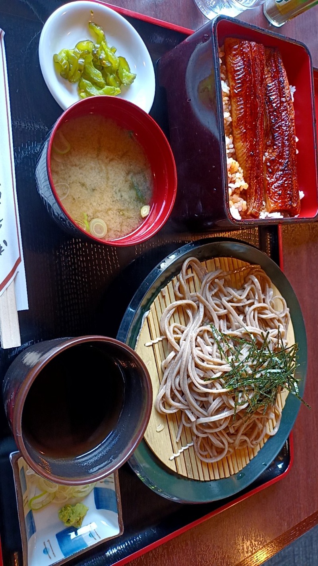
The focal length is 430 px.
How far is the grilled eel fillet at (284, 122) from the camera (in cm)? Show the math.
Opposite edges: (276, 50), (283, 215)
Real span ≈ 15.7 cm
Apparent span = sqrt((283 - 276)^2 + (215 - 50)^2) = 165 px
Depth = focal length * real span / apparent span = 430 * 15.7 / 165 = 40.9 cm
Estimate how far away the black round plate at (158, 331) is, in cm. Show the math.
Opposite edges: (211, 240), (211, 502)
Real span ≈ 24.0 cm
Apparent span = 502 - 240 = 262 px
Depth = focal length * real span / apparent span = 430 * 24.0 / 262 = 39.4 cm
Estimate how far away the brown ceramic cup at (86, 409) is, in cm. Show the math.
Opposite edges: (3, 402), (152, 402)
Real span ≈ 10.9 cm
Apparent span = 152 - 3 = 149 px
Depth = focal length * real span / apparent span = 430 * 10.9 / 149 = 31.5 cm
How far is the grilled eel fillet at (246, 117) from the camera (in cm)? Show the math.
Opposite edges: (248, 40), (248, 217)
Real span ≈ 15.8 cm
Apparent span = 217 - 40 = 177 px
Depth = focal length * real span / apparent span = 430 * 15.8 / 177 = 38.4 cm
